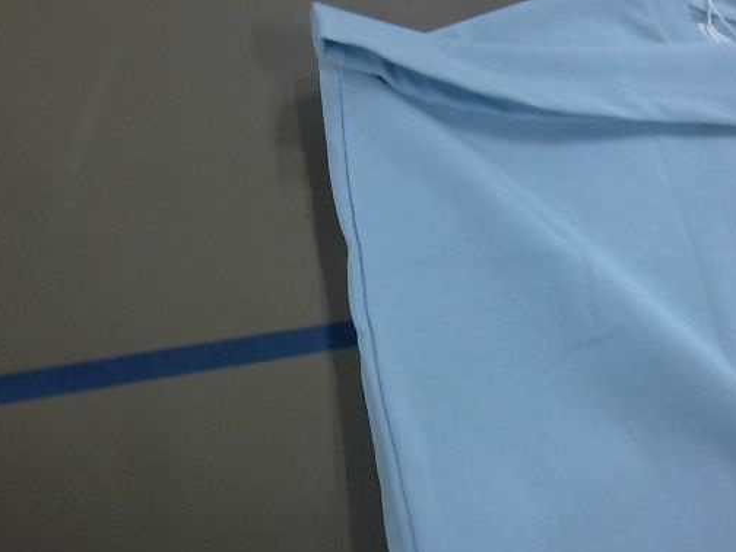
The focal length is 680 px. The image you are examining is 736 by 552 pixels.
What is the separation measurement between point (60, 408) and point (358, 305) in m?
0.104

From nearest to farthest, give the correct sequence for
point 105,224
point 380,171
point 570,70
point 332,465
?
point 332,465, point 105,224, point 380,171, point 570,70

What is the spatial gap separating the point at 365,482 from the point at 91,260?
0.122 m

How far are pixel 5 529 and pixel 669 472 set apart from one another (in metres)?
0.218

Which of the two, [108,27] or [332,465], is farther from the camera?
[108,27]

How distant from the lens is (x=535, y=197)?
0.269 m

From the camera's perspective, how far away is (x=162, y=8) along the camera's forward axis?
0.281m

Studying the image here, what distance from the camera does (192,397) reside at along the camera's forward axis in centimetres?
22.5

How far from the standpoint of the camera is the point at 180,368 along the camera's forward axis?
22.8cm

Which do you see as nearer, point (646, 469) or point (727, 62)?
point (646, 469)

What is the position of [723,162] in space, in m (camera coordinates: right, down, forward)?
(0.153, -0.049, 0.293)

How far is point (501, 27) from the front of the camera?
0.302 metres

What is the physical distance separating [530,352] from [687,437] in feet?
0.208

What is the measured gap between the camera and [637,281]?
0.860 feet

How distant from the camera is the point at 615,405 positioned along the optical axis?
0.797 feet

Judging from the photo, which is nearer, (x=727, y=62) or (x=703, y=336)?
(x=703, y=336)

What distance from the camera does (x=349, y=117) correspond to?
27.1 centimetres

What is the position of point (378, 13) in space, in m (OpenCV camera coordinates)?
(0.005, -0.114, 0.296)

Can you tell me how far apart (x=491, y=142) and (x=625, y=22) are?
10.1 cm

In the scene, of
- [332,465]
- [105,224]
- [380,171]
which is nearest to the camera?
[332,465]

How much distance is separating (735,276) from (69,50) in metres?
0.279

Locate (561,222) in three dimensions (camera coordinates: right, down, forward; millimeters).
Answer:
(75, -21, 265)

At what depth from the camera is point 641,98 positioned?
0.973 feet
